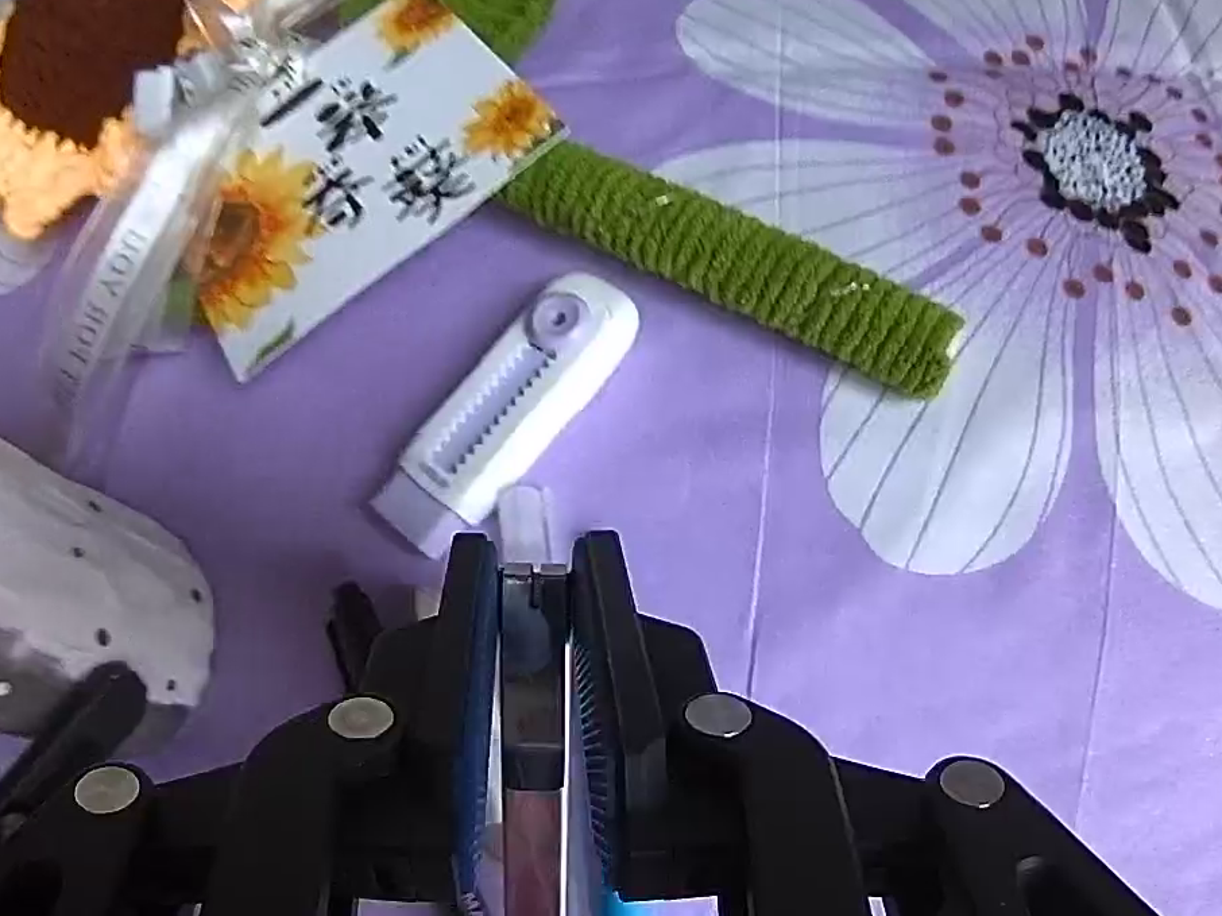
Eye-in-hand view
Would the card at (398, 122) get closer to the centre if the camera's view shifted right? No.
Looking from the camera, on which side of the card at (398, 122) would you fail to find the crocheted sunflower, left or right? Right.
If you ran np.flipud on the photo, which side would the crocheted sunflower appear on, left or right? Left.
